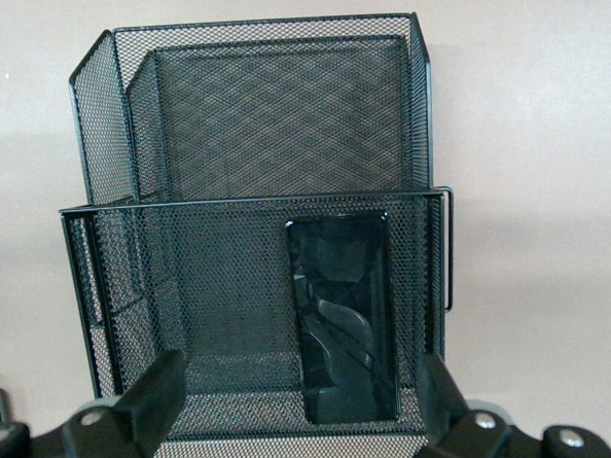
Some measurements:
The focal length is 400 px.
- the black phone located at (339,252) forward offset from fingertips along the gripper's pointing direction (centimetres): 11.1
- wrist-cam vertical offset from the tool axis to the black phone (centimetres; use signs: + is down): -2.3
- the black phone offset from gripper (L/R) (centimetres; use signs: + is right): 1.7
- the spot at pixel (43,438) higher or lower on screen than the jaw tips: lower
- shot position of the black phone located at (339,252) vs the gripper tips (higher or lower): higher
